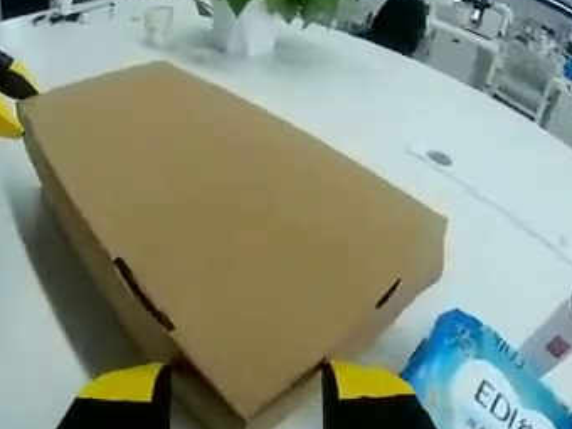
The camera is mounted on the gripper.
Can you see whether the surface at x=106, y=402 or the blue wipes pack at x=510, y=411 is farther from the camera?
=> The blue wipes pack at x=510, y=411.
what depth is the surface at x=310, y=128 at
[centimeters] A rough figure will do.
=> Somewhere near 45cm.
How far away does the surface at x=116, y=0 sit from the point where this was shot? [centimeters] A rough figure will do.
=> The camera is 126cm from the surface at x=116, y=0.
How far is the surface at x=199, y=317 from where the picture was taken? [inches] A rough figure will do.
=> 5in or so.
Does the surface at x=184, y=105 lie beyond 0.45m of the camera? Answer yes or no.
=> no
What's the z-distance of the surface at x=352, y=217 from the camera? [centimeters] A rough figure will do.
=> It's about 18cm away.
